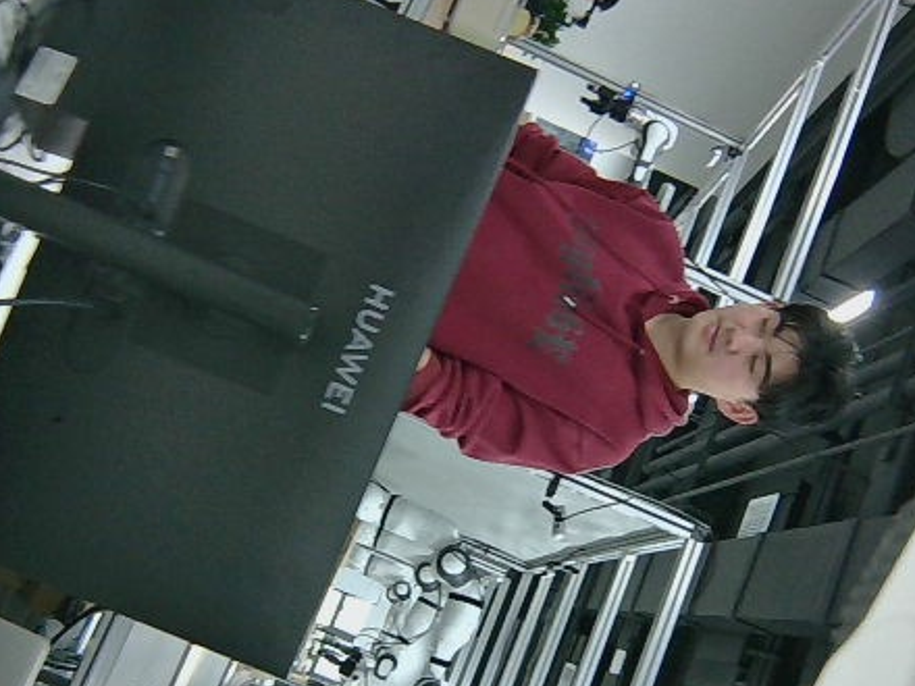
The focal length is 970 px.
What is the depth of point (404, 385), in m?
0.774
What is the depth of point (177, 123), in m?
0.768
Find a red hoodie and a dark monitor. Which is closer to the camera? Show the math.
Red hoodie: pixel (545, 377), depth ~ 152.8 cm
Dark monitor: pixel (167, 458), depth ~ 76.2 cm
Compare the depths: 76.2 < 152.8
Closer: dark monitor
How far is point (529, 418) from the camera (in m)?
1.563
